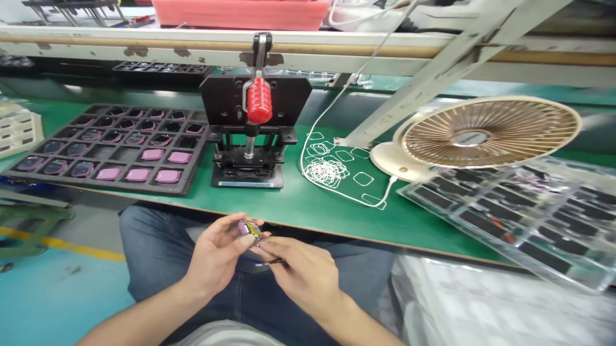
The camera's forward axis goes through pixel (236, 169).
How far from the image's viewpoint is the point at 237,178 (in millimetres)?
345

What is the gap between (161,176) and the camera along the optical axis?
33.2 cm

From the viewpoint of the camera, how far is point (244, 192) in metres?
0.344

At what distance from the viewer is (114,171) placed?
13.58 inches

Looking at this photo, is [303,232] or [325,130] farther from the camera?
[303,232]

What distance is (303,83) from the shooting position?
7.67 inches

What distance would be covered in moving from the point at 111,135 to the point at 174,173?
0.262 meters

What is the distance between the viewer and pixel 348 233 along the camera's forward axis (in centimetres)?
29.2

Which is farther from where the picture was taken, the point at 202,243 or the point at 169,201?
the point at 169,201

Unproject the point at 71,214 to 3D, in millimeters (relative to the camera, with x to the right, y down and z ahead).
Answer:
(-1138, 410, 1050)

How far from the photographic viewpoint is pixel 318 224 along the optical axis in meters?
0.297

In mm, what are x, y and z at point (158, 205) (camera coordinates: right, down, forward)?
(-282, 172, 551)

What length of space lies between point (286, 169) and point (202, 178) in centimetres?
21.3

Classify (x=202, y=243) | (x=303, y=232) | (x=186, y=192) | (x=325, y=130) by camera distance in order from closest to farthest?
1. (x=202, y=243)
2. (x=186, y=192)
3. (x=325, y=130)
4. (x=303, y=232)

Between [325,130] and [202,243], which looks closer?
[202,243]

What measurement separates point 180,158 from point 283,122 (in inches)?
9.76

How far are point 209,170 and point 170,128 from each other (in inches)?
7.90

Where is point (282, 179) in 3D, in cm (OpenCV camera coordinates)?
(10.3, 2.9, 34.5)

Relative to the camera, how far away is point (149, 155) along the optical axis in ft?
1.230

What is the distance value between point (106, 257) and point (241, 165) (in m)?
1.070

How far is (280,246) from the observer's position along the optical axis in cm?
21.0

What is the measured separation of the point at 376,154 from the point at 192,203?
47.5cm

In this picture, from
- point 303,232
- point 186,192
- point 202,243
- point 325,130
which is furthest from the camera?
point 303,232
